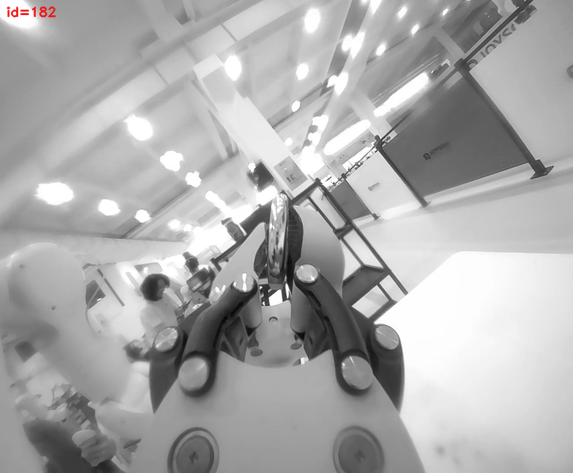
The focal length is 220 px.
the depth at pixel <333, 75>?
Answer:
5.2 meters.
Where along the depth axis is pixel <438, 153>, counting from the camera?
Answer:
2.4 meters.
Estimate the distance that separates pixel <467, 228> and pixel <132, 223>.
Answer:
6.8 meters.
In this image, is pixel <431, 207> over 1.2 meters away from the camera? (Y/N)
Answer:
Y.
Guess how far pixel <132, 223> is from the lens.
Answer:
5.6 meters.
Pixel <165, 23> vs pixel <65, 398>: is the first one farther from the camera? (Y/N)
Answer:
Y.
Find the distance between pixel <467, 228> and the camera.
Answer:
1.9 meters.
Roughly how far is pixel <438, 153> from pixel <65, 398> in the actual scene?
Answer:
4.9 meters.
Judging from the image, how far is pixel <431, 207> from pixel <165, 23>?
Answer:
4.1 meters.
